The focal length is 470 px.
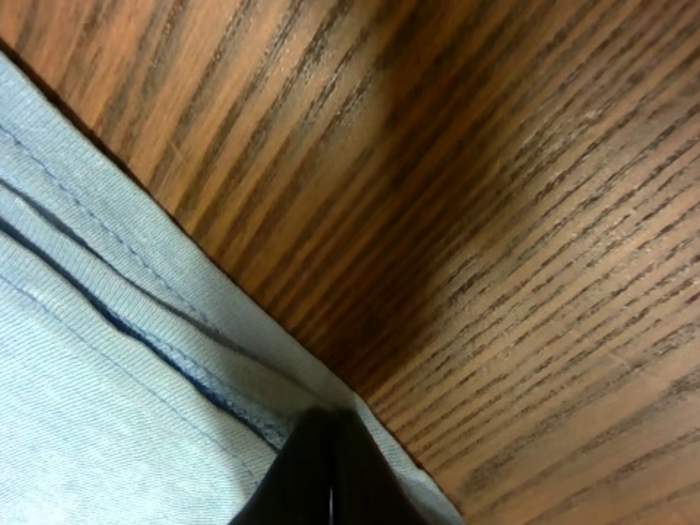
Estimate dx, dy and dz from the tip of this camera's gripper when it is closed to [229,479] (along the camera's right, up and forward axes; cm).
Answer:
(-2.5, -1.7, 1.7)

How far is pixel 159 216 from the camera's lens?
0.252 feet

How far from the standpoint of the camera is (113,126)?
70 millimetres

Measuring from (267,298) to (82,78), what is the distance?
0.04 meters

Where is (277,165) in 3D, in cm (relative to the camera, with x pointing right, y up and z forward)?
(-1.1, 1.4, 7.0)

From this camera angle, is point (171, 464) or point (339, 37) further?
point (171, 464)

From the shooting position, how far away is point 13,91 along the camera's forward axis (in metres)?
0.07

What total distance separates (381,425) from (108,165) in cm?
6.9

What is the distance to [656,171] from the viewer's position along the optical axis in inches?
2.59

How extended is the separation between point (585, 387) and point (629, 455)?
2.0 cm

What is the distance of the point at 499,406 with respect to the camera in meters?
0.09

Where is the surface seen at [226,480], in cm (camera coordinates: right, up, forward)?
(-3.0, -5.3, 11.3)

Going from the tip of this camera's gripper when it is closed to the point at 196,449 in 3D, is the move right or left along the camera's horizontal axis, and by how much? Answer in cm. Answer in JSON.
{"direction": "left", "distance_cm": 3.2}

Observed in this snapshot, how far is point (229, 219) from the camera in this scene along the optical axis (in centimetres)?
7.6

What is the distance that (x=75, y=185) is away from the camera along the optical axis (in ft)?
0.25

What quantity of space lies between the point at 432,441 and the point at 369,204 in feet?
0.17

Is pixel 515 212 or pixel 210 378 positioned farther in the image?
pixel 210 378

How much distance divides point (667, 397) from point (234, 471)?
0.297ft

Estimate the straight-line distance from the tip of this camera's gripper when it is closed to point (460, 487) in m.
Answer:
0.03

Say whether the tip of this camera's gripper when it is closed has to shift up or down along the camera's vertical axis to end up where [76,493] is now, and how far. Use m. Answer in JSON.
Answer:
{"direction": "down", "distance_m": 0.030}

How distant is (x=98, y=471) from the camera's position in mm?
120

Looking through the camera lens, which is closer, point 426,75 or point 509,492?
point 426,75

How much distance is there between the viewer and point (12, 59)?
66 millimetres

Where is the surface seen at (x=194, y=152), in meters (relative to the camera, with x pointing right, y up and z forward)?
(-0.024, 0.017, 0.070)
